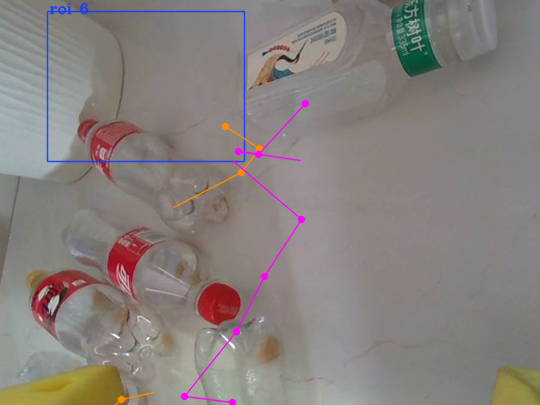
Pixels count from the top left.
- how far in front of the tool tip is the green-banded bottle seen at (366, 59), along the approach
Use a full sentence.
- The approach depth from the fingertips to the green-banded bottle seen at (366, 59) is about 0.187 m.
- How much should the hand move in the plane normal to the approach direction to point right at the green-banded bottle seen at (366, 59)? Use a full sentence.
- The gripper is lined up with the green-banded bottle seen at (366, 59) once it moves 0.034 m right and 0.060 m up.
